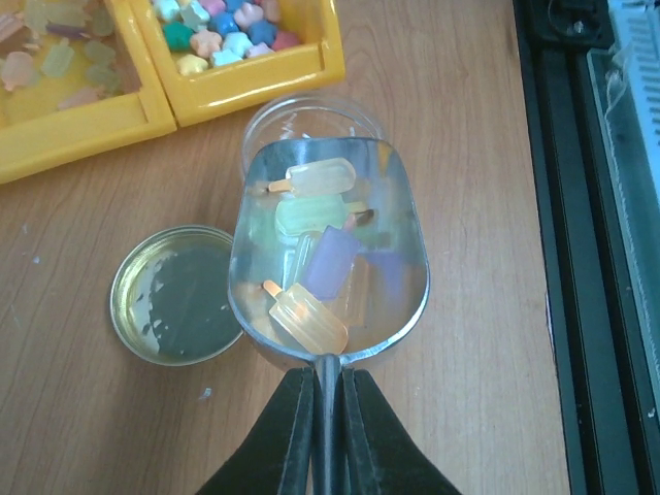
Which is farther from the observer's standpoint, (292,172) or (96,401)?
(96,401)

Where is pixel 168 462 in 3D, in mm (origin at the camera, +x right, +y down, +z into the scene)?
(-83, 113, 212)

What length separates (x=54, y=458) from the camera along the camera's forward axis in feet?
0.687

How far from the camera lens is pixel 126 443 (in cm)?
21.4

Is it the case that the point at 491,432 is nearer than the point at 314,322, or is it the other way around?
the point at 314,322

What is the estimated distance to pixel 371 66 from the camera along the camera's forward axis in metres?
0.324

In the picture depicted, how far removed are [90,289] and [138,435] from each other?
0.301 feet

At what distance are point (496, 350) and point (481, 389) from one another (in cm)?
2.6

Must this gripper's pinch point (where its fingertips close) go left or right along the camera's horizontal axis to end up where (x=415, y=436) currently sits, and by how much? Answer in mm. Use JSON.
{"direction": "right", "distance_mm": 49}

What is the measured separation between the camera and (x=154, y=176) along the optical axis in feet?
0.904

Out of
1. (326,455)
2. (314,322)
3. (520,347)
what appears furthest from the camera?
(520,347)

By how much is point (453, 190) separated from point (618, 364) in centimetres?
14.9

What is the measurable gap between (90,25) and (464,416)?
0.381 m

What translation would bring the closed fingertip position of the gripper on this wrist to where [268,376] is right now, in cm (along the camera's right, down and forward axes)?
(-3.4, 3.9, 13.6)

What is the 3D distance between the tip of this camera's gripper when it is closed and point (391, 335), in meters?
0.021

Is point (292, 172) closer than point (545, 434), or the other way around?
point (292, 172)

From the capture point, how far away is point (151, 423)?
0.218 meters

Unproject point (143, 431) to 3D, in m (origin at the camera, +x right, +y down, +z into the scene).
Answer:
(-0.099, 0.099, 0.217)

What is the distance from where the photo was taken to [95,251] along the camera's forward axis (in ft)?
0.831

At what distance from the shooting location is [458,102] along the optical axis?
0.315 metres

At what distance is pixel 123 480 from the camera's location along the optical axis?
208 millimetres

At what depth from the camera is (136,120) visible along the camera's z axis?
24.7 centimetres

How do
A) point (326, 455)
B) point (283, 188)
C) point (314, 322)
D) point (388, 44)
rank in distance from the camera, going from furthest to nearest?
1. point (388, 44)
2. point (283, 188)
3. point (314, 322)
4. point (326, 455)

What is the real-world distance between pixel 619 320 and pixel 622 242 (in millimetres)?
56

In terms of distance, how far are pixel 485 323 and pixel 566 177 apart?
133mm

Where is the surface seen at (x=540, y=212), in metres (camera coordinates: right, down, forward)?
(0.151, -0.026, 0.282)

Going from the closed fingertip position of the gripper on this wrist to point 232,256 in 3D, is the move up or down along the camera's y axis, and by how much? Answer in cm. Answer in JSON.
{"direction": "up", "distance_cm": 3.2}
